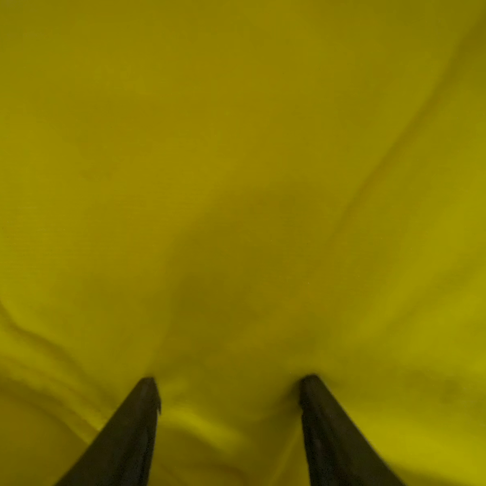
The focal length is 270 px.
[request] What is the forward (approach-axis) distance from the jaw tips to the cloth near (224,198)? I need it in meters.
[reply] 0.015 meters
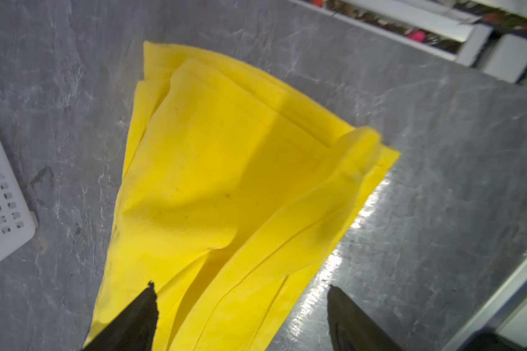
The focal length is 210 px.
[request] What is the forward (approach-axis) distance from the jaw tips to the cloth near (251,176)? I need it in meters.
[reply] 0.096 meters
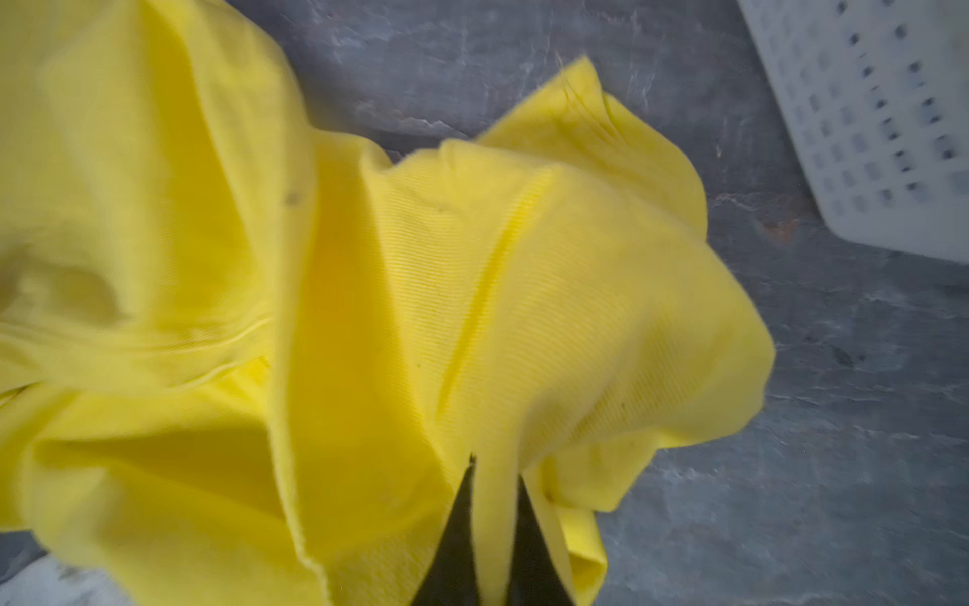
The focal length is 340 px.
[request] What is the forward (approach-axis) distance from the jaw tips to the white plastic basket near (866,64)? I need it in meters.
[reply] 0.084 meters
